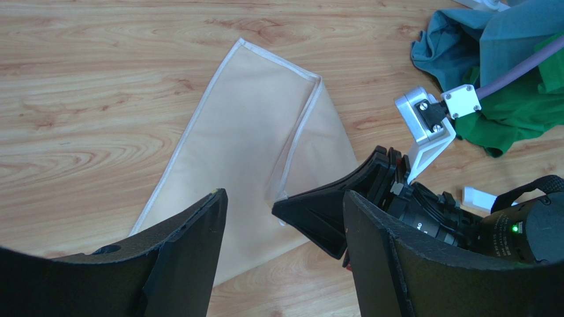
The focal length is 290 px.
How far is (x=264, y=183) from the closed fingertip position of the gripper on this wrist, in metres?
0.275

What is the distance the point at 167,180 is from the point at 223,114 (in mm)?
125

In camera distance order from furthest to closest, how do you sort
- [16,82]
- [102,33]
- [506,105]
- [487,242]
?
[506,105], [102,33], [16,82], [487,242]

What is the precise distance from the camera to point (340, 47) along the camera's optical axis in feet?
1.738

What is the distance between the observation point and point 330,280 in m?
0.413

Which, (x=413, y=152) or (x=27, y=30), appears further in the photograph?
(x=27, y=30)

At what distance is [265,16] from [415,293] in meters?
0.523

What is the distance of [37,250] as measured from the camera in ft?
1.068

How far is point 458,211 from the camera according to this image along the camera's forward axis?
0.228 m

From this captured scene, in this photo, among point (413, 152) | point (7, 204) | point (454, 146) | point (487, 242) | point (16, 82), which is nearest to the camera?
point (487, 242)

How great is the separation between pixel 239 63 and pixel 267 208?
0.236 metres

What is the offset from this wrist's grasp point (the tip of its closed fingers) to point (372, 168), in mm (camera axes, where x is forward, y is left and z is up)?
(77, -69, 13)

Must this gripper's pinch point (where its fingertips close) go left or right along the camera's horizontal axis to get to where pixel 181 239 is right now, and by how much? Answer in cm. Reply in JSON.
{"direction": "left", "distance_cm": 3.0}

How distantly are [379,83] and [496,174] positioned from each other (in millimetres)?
297

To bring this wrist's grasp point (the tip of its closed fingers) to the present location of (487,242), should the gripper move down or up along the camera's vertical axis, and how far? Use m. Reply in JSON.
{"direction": "down", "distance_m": 0.035}

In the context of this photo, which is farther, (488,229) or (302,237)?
(302,237)

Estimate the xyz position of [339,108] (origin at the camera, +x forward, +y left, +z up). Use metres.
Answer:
(0.494, -0.091, 0.091)

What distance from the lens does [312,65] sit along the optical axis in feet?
1.645

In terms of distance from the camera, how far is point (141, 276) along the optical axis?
0.202 feet

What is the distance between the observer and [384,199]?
231mm

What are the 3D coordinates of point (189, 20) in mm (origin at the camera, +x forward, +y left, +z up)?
(456, 155, 226)

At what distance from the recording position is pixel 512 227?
0.165 metres

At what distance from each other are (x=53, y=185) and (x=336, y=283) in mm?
393

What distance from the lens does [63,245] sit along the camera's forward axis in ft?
1.095

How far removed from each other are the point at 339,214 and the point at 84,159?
0.328 metres

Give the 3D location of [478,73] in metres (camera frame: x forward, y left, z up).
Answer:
(0.525, -0.357, 0.162)

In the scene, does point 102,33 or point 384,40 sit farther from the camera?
point 384,40
